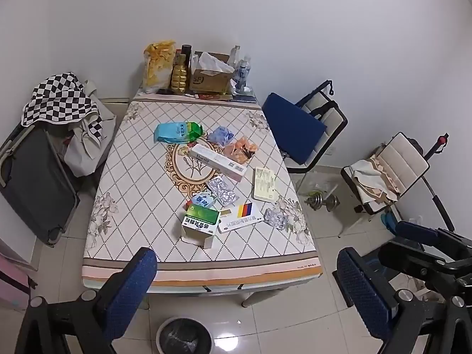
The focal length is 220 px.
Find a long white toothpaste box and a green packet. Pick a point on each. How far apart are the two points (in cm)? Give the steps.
Long white toothpaste box: at (209, 157), depth ≈ 78.5 cm
Green packet: at (177, 131), depth ≈ 83.2 cm
Difference across the image ≈ 18.1 cm
Depth difference = 83.2 - 78.5 = 4.7 cm
Total distance = √(difference across the image² + depth difference²) = √(18.1² + 4.7²) = 18.7 cm
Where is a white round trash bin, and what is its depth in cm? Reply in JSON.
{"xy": [183, 342], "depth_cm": 90.1}
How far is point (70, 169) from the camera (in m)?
1.096
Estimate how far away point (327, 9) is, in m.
0.924
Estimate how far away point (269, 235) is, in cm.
67.3
